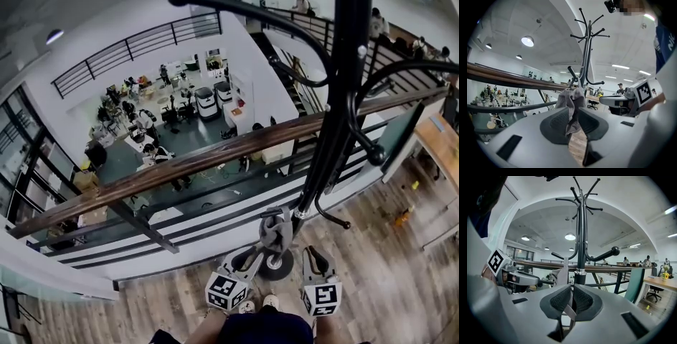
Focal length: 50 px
What's the camera's distance to point [538, 270]?
[A] 22 ft [B] 7 ft [C] 13 ft [D] 4 ft
C
What's the camera's distance to point [594, 227]?
[A] 15 ft [B] 9 ft
B
What's the camera's distance to point [548, 255]?
[A] 18 ft [B] 35 ft
A
What's the camera's distance to point [562, 231]?
[A] 26 ft [B] 16 ft [C] 42 ft [D] 10 ft
D
What's the camera's distance to point [563, 224]?
[A] 6 ft [B] 12 ft [C] 8 ft
C
What's the camera's distance to point [529, 253]?
[A] 4 ft [B] 2 ft [C] 8 ft [D] 14 ft
D
